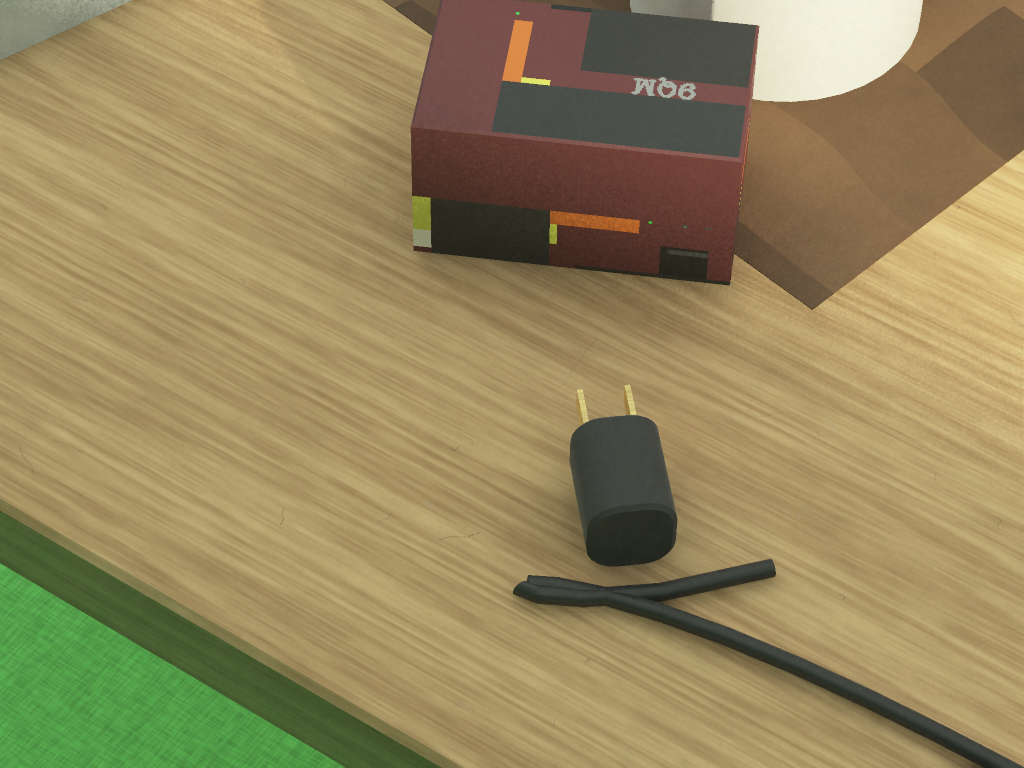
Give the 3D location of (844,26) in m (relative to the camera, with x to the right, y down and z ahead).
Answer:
(0.096, -0.103, 0.867)

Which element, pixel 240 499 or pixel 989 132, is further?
pixel 989 132

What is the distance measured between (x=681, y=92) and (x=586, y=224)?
1.76 inches

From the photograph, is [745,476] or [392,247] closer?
[745,476]

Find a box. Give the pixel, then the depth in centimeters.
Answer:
(583,138), 80.3 centimeters

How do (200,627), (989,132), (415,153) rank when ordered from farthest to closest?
1. (989,132)
2. (415,153)
3. (200,627)

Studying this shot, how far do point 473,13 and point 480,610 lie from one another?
0.177 metres

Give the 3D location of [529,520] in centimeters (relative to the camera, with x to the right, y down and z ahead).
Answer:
(0.5, 3.6, 78.1)

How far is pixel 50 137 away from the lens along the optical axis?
0.873 m

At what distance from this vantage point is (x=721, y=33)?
0.831 metres

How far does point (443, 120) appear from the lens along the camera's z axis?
807 millimetres

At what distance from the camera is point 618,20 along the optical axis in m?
0.834

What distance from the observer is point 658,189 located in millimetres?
811

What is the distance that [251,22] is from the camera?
0.906 meters

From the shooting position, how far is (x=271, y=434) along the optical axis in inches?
31.49

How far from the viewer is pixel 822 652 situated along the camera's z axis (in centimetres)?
75.4

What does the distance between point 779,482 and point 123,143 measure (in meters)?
0.222

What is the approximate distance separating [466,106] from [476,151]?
13 millimetres
